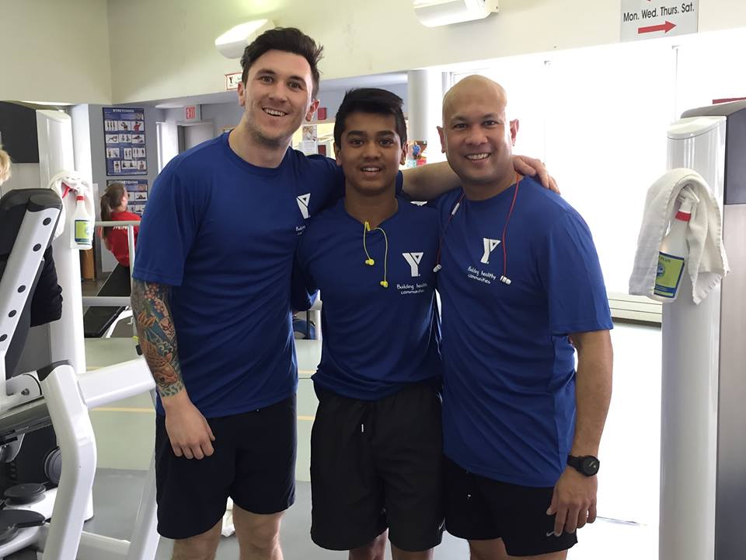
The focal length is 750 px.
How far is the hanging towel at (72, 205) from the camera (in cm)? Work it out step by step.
Endpoints: (69, 171), (78, 249)
Actual size ≈ 34.0 cm
Size in pixels = sqrt((78 - 69)^2 + (249 - 171)^2) = 79 px
Depth = focal length * actual size / size in pixels = 750 * 34.0 / 79 = 322.8 cm
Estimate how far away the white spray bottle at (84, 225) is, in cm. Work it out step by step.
Endpoints: (82, 195), (82, 250)
Actual size ≈ 23.5 cm
Size in pixels = 250 - 195 = 55 px
Depth = focal length * actual size / size in pixels = 750 * 23.5 / 55 = 320.5 cm
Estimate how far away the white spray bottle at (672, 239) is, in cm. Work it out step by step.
Endpoints: (688, 191), (661, 300)
Actual size ≈ 29.5 cm
Size in pixels = sqrt((688 - 661)^2 + (300 - 191)^2) = 112 px
Depth = focal length * actual size / size in pixels = 750 * 29.5 / 112 = 197.5 cm
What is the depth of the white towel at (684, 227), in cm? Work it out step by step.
Endpoints: (674, 168), (674, 300)
Actual size ≈ 34.2 cm
Size in pixels = 300 - 168 = 132 px
Depth = focal length * actual size / size in pixels = 750 * 34.2 / 132 = 194.3 cm
